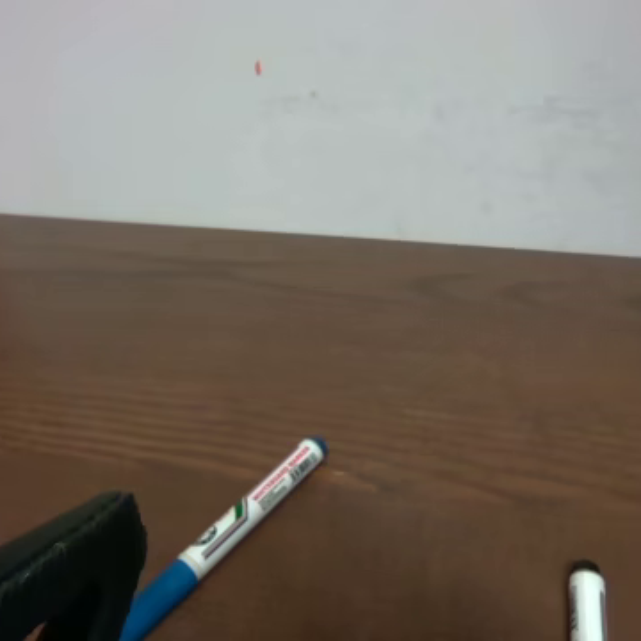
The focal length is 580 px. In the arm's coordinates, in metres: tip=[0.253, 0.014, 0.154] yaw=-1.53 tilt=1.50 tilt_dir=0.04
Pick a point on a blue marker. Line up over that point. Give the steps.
Blue marker: pixel (244, 513)
Spot straight below the gripper: below the image
Gap right in the image ≈ -0.074 m
Gap up in the image ≈ 0.134 m
Image right, in the arm's axes = (cos(yaw), sin(yaw)) = (cos(-1.53), sin(-1.53)) = (0.041, -0.999)
Image up, in the arm's axes = (-sin(yaw), cos(yaw)) = (0.999, 0.041)
Move = gap right × image right + gap up × image up = -0.074 × (0.041, -0.999) + 0.134 × (0.999, 0.041) = (0.131, 0.079) m
Target = tip + move = (0.253, 0.014) + (0.131, 0.079) = (0.384, 0.093) m
Length of the move = √(0.131² + 0.079²) = 0.153 m
Lined up already (within 0.02 m)? 0.153 ≥ 0.02, so no
